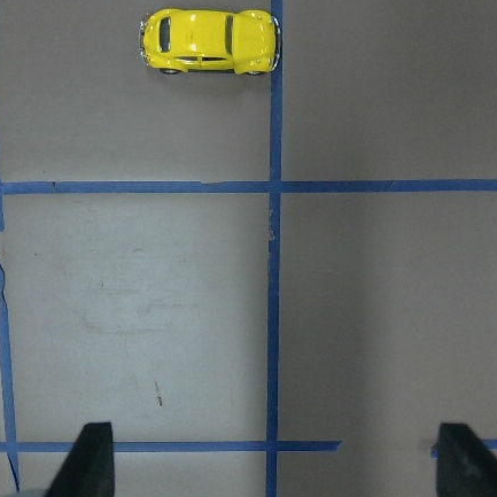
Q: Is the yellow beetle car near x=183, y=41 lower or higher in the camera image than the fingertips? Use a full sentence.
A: In the camera image, the yellow beetle car near x=183, y=41 appears higher than the fingertips.
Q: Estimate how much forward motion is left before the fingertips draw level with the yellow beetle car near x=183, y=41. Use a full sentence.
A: For the fingertips to be even with the yellow beetle car near x=183, y=41, the arm must advance 273 mm.
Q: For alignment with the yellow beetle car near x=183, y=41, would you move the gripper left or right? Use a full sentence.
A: With the gripper as reference, the yellow beetle car near x=183, y=41 sits to the left.
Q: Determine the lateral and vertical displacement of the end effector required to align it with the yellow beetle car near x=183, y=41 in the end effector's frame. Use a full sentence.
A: It's 51 mm to the left and 185 mm up in the gripper's frame.
